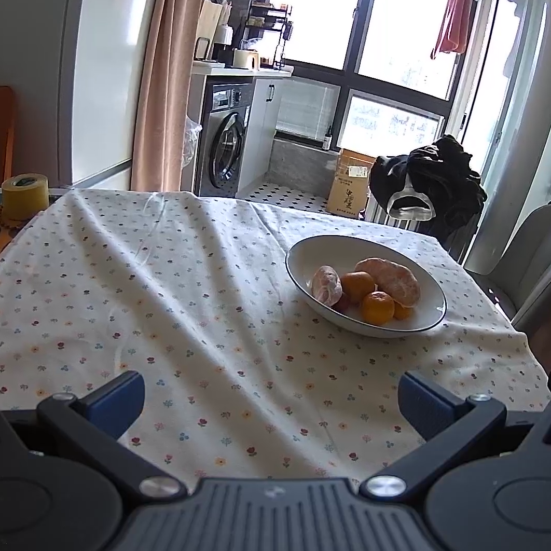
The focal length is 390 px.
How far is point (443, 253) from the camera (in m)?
0.690
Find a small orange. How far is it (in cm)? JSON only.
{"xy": [376, 307], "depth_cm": 42.9}
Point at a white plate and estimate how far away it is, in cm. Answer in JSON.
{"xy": [342, 253], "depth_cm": 54.0}
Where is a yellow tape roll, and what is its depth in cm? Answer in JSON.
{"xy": [24, 192], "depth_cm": 49.8}
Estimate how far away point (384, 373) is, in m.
0.386
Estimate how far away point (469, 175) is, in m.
1.301
